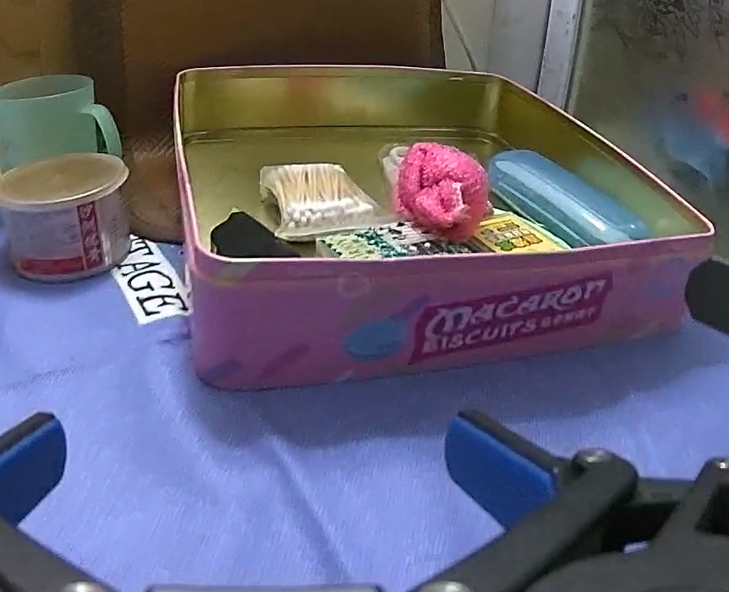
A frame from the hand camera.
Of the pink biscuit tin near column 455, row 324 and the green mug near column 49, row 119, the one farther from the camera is the green mug.
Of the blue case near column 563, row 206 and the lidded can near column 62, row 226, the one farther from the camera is the blue case.
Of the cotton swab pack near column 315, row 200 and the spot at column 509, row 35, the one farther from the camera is the spot at column 509, row 35.
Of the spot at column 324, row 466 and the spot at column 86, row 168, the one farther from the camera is the spot at column 86, row 168.
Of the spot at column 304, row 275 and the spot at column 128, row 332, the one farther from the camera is the spot at column 128, row 332.
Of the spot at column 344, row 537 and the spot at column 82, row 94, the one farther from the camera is the spot at column 82, row 94.
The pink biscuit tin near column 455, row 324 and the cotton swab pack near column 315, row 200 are 0.14 metres apart.
